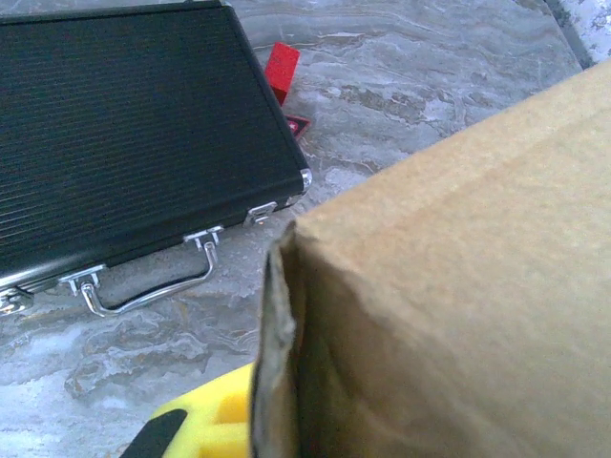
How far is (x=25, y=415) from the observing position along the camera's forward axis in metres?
0.265

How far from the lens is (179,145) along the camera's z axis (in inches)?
11.66

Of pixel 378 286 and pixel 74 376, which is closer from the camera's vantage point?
pixel 378 286

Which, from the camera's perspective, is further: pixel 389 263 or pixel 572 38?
pixel 572 38

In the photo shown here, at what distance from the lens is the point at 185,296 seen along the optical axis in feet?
1.065

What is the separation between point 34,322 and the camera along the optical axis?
0.931 feet

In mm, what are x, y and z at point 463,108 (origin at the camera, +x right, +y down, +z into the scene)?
(211, -167, 512)

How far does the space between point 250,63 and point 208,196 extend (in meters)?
0.138

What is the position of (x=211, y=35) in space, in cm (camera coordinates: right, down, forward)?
(-8.9, -17.5, 33.6)

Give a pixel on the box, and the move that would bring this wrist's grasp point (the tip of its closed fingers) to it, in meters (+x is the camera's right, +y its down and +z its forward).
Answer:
[458, 315], offset (0.022, -0.021, -0.034)

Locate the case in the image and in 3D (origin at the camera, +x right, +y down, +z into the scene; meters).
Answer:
[124,134], at (-0.142, -0.073, 0.285)

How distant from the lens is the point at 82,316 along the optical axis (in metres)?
0.295

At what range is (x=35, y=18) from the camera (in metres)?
0.288

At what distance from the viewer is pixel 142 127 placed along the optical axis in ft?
0.953

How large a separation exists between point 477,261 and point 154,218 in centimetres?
25.5

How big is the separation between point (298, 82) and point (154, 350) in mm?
321

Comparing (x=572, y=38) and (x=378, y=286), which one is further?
(x=572, y=38)

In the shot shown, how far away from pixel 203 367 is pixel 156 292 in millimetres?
74

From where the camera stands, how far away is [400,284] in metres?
0.061
